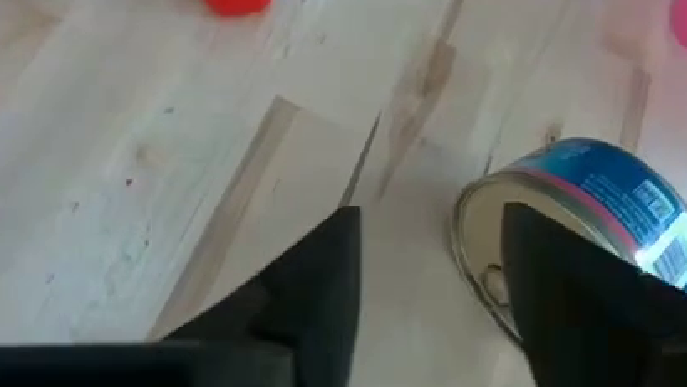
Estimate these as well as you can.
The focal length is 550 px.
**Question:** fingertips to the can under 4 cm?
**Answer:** No.

